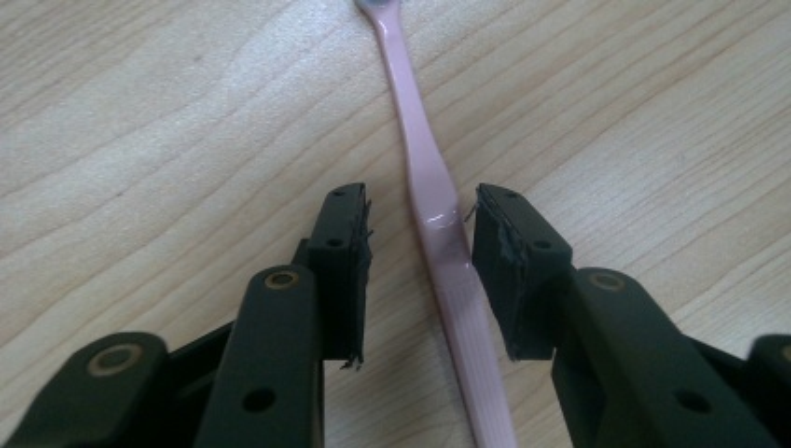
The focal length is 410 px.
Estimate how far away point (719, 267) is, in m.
0.14
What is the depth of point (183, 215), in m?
0.11
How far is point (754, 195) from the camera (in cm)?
13.1
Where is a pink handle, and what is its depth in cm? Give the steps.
Pixel: (430, 191)
Opposite edges: (418, 229), (459, 218)
Apparent size = √((459 − 418)² + (229 − 218)²) = 42 px
Actual size ≈ 1.2 cm
Depth = focal length × actual size / apparent size = 410 × 1.2 / 42 = 11.7 cm
